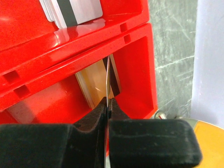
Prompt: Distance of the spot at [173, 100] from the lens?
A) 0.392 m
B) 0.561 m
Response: A) 0.392 m

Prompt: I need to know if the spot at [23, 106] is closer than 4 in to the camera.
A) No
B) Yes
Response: A) No

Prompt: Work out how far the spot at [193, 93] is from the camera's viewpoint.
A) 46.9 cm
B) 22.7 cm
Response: A) 46.9 cm

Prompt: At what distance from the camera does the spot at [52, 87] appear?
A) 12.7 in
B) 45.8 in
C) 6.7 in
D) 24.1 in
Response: C) 6.7 in

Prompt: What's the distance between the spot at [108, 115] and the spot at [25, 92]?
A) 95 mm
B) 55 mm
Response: B) 55 mm

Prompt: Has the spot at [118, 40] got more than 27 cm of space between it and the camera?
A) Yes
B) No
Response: B) No

